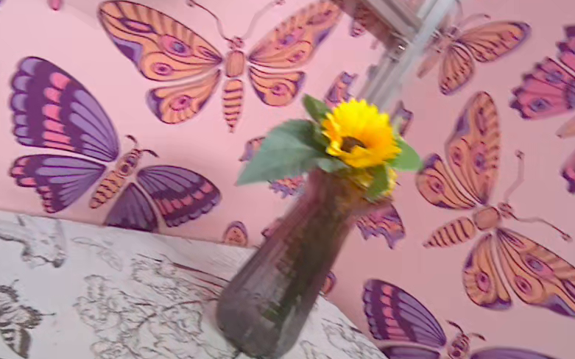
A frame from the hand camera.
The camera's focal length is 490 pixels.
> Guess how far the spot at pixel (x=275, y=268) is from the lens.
555 mm
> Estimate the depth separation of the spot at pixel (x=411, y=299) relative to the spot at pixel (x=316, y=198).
297 mm
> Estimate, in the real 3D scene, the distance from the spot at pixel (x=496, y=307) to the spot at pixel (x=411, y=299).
121 mm
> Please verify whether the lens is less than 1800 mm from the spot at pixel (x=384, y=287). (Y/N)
Y
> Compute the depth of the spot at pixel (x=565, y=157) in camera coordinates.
760 mm
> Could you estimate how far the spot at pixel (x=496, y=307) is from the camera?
764 mm
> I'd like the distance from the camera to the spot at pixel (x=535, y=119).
792 mm
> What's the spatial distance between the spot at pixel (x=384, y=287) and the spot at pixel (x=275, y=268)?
361 mm
